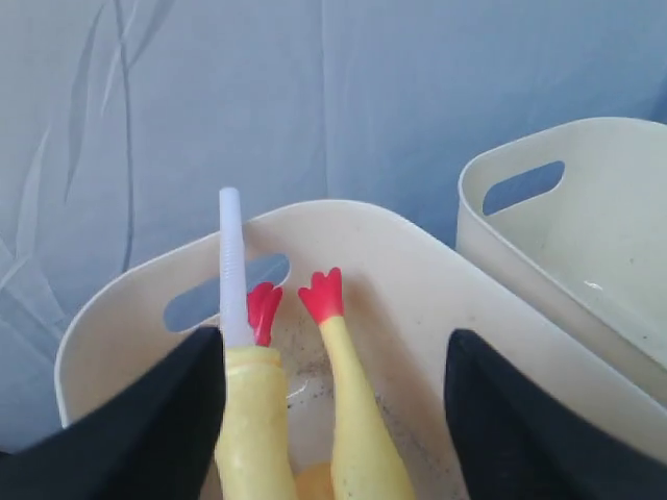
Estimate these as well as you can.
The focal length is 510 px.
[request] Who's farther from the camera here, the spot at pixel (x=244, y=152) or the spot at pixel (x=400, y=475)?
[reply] The spot at pixel (x=244, y=152) is farther.
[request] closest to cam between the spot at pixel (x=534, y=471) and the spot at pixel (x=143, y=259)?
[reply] Looks like the spot at pixel (x=534, y=471).
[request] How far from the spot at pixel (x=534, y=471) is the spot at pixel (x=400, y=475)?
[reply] Estimated: 0.169 meters.
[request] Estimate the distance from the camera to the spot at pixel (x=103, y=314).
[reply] I'd estimate 0.232 meters.
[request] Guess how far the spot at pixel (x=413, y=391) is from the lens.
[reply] Its depth is about 0.312 meters.
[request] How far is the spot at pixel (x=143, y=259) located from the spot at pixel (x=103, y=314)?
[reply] Somewhere around 0.191 meters.
